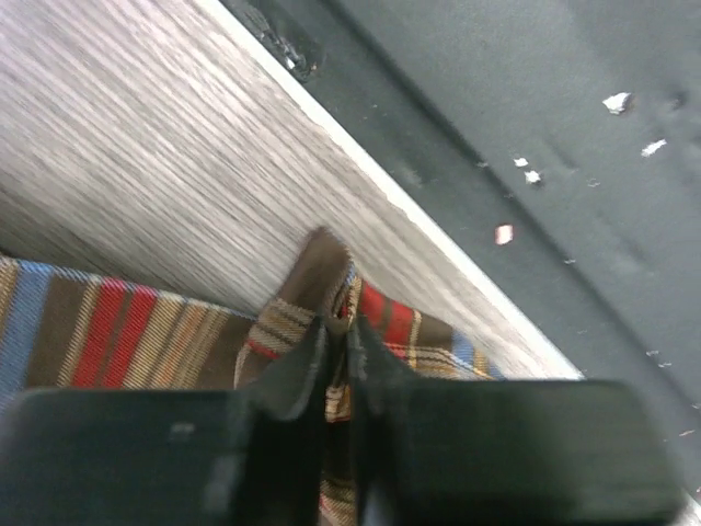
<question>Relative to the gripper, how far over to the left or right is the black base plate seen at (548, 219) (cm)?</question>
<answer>Right: 6.4 cm.</answer>
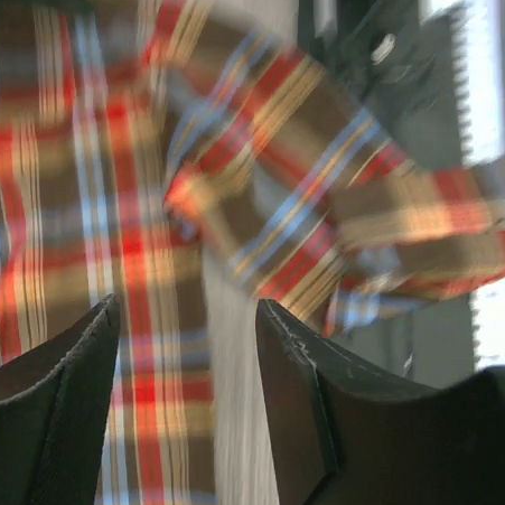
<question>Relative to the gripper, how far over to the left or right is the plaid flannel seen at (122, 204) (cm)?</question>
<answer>Left: 5.9 cm.</answer>
